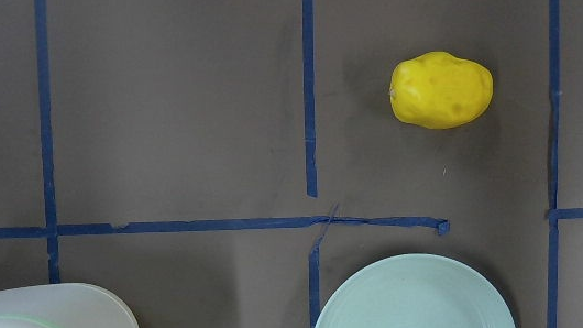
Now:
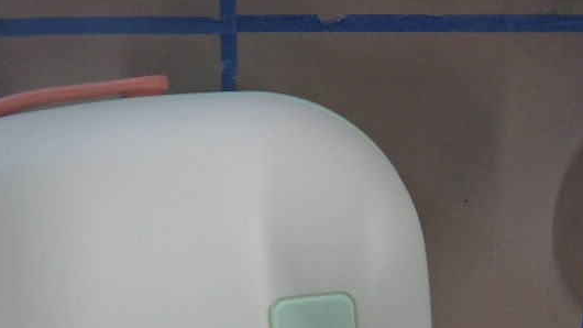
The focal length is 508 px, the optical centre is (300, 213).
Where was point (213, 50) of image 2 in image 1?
[42, 247]
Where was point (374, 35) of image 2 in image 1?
[148, 234]
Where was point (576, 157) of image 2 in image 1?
[289, 305]
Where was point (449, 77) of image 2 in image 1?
[199, 258]
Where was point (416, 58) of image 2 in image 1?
[177, 248]
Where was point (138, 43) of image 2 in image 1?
out of view
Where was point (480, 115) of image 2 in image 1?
[222, 281]
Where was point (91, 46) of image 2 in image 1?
out of view
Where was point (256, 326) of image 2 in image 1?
out of view
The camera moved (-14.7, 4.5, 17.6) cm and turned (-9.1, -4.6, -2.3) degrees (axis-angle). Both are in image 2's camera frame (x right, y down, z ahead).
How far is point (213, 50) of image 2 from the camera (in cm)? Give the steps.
In image 1: (42, 247)
Lens distortion: small
With the camera's turn undone = (42, 247) rotated by (9.1, 4.6, 2.3) degrees = (91, 157)
Disparity in x = 91 − 213 = -122 px
Pixels from centre = 91 − 300 = -209 px
Depth = (focal length × move right − pixels from centre × move ahead) ÷ disparity = (508 × (-14.7) − (-209) × 17.6) ÷ (-122) = (-7467.6 − (-3678.4)) ÷ (-122) = -3789.2 ÷ (-122) = 31.1 cm
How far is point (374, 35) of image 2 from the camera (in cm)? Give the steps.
In image 1: (148, 234)
Lens distortion: small
With the camera's turn undone = (148, 234) rotated by (9.1, 4.6, 2.3) degrees = (192, 148)
Disparity in x = 192 − 374 = -182 px
Pixels from centre = 192 − 300 = -108 px
Depth = (focal length × move right − pixels from centre × move ahead) ÷ disparity = (508 × (-14.7) − (-108) × 17.6) ÷ (-182) = (-7467.6 − (-1900.8)) ÷ (-182) = -5566.8 ÷ (-182) = 30.6 cm
